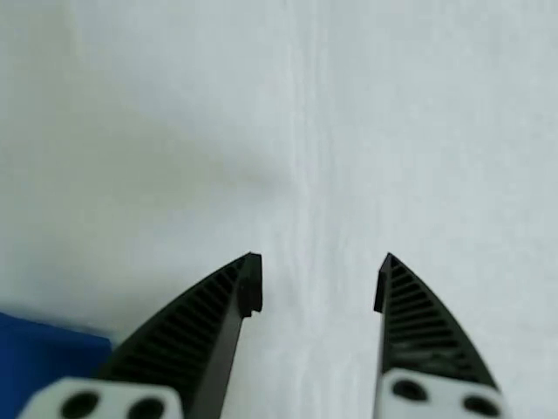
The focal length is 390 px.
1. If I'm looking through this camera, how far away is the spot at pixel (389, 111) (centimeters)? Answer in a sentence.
The spot at pixel (389, 111) sits 16.4 cm from the camera.
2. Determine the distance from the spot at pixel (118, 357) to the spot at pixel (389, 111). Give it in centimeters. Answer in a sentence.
The distance of the spot at pixel (118, 357) from the spot at pixel (389, 111) is about 13.4 cm.
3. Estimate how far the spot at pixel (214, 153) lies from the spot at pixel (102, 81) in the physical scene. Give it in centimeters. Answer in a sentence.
The straight-line distance between the spot at pixel (102, 81) and the spot at pixel (214, 153) is 5.9 cm.
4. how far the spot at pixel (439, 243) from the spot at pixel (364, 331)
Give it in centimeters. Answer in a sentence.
The Euclidean distance from the spot at pixel (439, 243) to the spot at pixel (364, 331) measures 5.3 cm.
